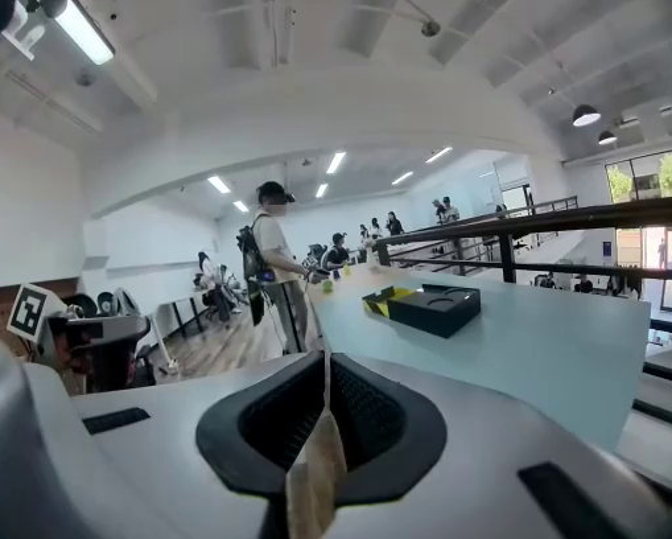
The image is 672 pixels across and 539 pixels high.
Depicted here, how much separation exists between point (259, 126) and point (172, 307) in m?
3.41

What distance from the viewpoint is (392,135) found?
204.3 cm

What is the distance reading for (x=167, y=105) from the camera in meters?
1.36

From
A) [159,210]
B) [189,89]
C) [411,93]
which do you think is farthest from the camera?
[159,210]

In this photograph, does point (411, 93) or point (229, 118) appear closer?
point (229, 118)

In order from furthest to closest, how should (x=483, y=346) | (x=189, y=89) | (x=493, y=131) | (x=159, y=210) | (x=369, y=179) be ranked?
(x=369, y=179) > (x=159, y=210) > (x=493, y=131) > (x=189, y=89) > (x=483, y=346)

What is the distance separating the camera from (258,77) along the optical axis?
158.5 centimetres

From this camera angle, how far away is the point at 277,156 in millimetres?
1810

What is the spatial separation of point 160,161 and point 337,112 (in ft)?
6.49

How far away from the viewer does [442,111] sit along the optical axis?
2.17m

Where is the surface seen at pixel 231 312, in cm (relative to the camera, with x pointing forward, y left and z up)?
(391.2, 218.6, -93.3)

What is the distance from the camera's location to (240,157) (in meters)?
1.68

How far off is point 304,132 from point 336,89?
0.75m

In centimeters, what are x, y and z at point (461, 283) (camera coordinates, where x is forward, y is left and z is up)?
(89.1, -60.9, -7.5)

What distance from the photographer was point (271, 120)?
5.600 feet

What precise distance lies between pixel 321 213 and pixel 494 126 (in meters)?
4.07

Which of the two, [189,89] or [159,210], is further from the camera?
[159,210]

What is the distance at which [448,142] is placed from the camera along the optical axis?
224.7 centimetres

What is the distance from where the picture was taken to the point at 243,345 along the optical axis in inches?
93.57

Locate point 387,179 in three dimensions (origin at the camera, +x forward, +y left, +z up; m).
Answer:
(4.913, -1.383, 2.382)

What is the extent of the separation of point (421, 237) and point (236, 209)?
15.304ft

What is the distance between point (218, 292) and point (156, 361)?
1675 mm
